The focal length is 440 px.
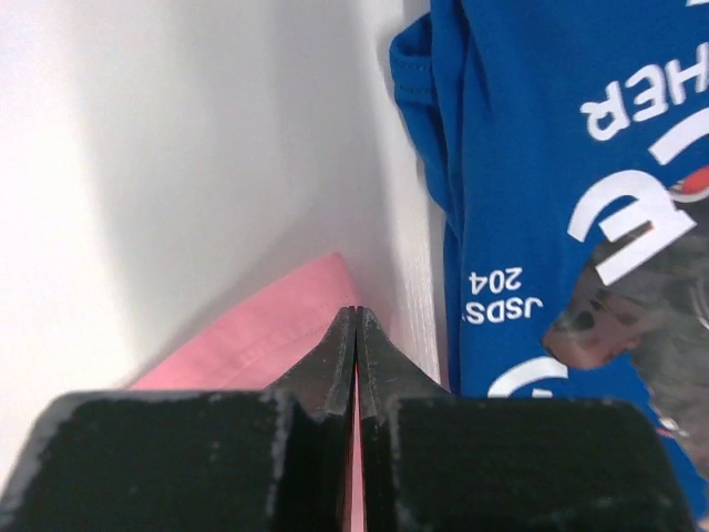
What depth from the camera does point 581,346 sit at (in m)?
0.138

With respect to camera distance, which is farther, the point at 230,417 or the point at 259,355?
the point at 259,355

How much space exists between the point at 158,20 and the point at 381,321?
0.153 metres

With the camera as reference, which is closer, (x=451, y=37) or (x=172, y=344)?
(x=451, y=37)

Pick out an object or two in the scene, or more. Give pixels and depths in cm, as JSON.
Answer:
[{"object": "blue t-shirt", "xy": [532, 222], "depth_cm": 12.8}]

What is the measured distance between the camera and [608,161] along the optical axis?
0.427 ft

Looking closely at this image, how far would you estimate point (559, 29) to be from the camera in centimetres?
12.5

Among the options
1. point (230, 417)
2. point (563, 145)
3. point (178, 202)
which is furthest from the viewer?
point (178, 202)

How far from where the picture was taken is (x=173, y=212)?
0.185 meters

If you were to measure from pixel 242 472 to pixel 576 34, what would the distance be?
0.144m

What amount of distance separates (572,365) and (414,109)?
0.101 m

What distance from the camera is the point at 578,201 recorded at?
0.434 feet

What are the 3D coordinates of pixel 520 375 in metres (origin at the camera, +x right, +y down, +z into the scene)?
(0.054, 0.038, 0.142)

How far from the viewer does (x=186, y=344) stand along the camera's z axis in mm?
191

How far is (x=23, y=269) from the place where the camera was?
19.5 centimetres

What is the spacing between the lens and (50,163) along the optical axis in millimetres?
187

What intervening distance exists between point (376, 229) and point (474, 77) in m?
0.071

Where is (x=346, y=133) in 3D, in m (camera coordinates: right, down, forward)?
(-0.004, -0.051, 0.174)
